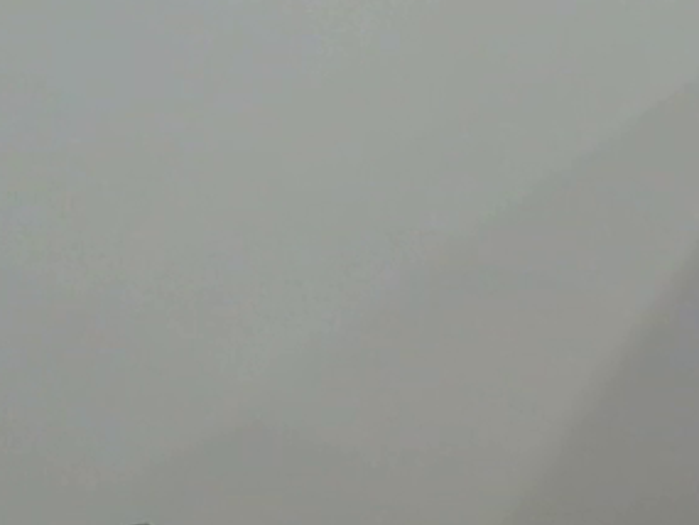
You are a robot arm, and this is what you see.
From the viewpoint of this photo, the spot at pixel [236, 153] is 67.4 centimeters away.
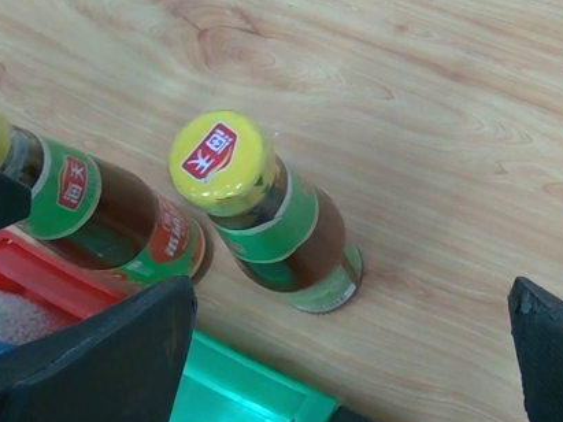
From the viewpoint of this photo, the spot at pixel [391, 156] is 37.5 centimeters away.
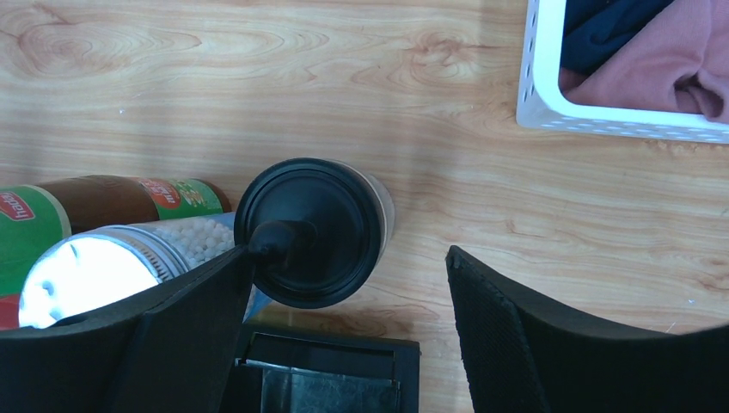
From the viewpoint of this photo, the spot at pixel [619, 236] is 23.5 centimeters away.
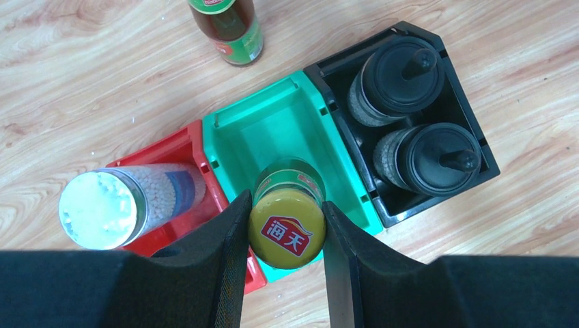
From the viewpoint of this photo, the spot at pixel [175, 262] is 7.0 centimeters away.
